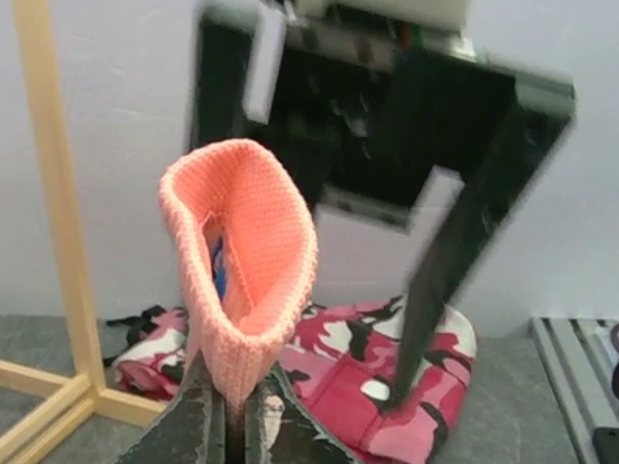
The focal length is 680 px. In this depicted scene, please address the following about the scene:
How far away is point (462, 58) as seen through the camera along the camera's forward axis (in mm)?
234

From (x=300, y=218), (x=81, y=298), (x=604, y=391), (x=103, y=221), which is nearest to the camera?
(x=300, y=218)

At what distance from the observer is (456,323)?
70.2cm

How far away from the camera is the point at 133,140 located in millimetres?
757

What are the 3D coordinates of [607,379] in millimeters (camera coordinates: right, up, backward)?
(289, -145, -676)

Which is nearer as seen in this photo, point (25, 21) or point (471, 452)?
point (25, 21)

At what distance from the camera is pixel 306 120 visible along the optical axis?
26.8cm

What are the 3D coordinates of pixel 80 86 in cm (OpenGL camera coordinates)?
(-25.6, 16.2, -74.1)

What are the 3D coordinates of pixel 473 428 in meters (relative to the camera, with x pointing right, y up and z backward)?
(0.144, -0.176, -0.604)

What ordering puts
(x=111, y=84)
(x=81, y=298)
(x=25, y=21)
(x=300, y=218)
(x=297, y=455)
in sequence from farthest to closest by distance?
(x=111, y=84)
(x=81, y=298)
(x=25, y=21)
(x=300, y=218)
(x=297, y=455)

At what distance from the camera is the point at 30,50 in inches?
19.54

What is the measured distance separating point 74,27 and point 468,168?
1.930 ft

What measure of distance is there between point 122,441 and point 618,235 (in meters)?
0.56

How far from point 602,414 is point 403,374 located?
1.475ft

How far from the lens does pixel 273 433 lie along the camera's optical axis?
9.2cm

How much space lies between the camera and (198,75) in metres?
0.23

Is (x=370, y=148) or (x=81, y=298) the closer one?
(x=370, y=148)

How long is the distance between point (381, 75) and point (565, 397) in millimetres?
499

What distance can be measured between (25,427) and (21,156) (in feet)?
1.20

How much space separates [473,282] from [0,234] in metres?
0.57

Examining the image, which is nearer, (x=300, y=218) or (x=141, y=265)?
(x=300, y=218)

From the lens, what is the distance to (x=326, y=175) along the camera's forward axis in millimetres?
281

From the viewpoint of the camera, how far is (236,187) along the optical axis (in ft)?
0.52
